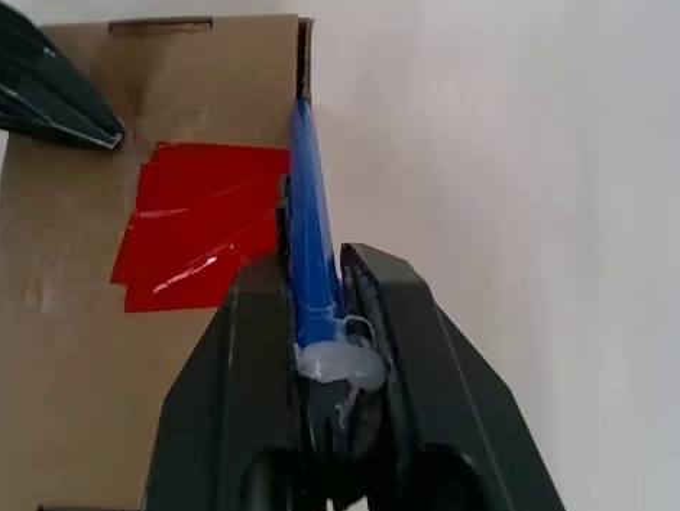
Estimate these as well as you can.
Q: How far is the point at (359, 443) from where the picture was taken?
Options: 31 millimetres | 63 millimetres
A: 63 millimetres
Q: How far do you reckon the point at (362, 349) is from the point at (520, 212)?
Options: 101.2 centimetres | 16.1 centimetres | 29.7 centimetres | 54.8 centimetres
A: 16.1 centimetres
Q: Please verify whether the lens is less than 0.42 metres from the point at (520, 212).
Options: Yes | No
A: Yes
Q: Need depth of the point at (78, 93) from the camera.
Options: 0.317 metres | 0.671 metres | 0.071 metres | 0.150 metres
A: 0.150 metres
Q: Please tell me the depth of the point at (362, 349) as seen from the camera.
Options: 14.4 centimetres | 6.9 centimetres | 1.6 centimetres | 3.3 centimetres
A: 6.9 centimetres
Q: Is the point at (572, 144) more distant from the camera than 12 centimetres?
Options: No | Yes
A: Yes
